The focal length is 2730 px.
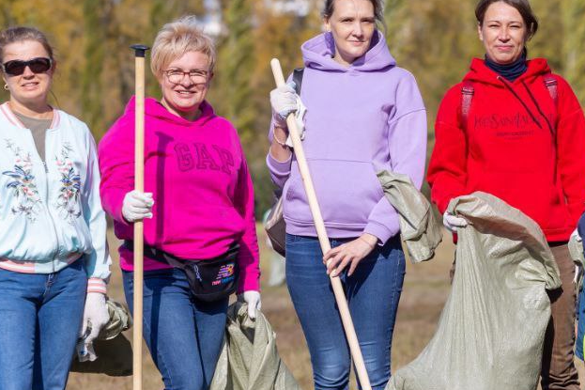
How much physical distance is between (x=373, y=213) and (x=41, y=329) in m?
1.46

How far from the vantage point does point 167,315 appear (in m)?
11.5

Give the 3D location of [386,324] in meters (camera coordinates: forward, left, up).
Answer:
(11.76, -0.40, -0.56)

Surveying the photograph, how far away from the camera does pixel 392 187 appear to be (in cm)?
1137

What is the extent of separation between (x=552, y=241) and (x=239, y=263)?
1.38m

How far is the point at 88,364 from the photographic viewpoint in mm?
12057

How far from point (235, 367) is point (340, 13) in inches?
64.4

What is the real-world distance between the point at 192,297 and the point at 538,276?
1487 mm

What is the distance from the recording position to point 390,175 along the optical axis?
11.3 meters

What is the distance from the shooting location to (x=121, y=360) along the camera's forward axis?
12271 mm

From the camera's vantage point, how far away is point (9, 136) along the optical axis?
11.2 m

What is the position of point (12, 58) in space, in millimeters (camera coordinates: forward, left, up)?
(11296, 1154, 562)

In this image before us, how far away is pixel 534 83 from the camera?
12.0m

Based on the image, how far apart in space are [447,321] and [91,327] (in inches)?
59.5

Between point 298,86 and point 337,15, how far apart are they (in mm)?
410

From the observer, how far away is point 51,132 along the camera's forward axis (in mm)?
11436

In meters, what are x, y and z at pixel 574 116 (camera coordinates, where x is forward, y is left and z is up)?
(12.15, -1.26, 0.35)

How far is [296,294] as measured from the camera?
11797mm
